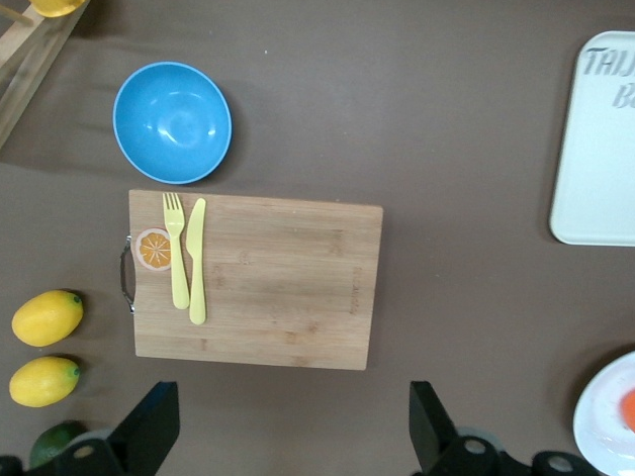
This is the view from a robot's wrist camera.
The depth of the dark green fruit at (52, 442) is 55.4 cm.
Between the spot at pixel (508, 275) and the dark green fruit at (52, 442), the distance is 68.8 cm.
The estimated depth of the spot at pixel (348, 252) from the camera is 52.0 cm.
The distance from the camera to the spot at pixel (64, 437) comes out to 56.2 cm.
